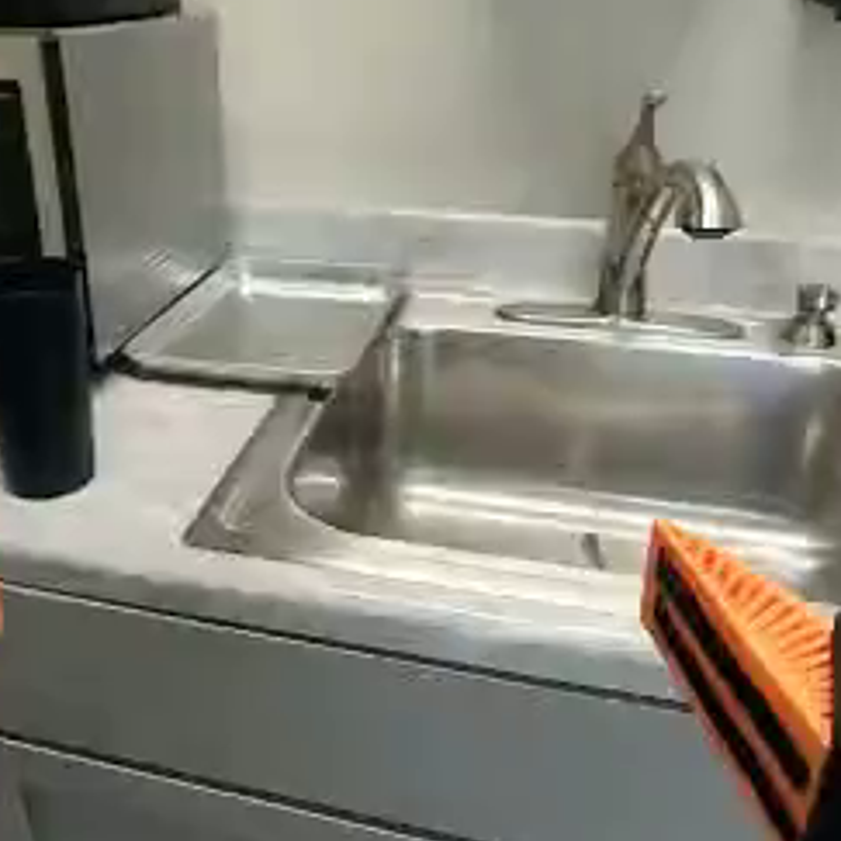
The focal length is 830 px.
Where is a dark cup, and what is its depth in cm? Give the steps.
Pixel: (29, 385)
Edge pixels: (16, 261), (40, 495)
Size in the image = √((40 − 16)² + (495 − 261)²) = 235 px
True size ≈ 17.6 cm
Depth = focal length × true size / size in the image = 830 × 17.6 / 235 = 62.2 cm
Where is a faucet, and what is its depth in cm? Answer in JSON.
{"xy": [631, 250], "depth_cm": 86.2}
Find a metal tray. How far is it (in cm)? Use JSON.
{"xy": [275, 330], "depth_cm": 92.0}
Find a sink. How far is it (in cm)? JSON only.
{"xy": [659, 486], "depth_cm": 91.4}
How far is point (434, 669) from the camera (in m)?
0.522
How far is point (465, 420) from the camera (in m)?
0.952
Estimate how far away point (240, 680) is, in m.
0.568
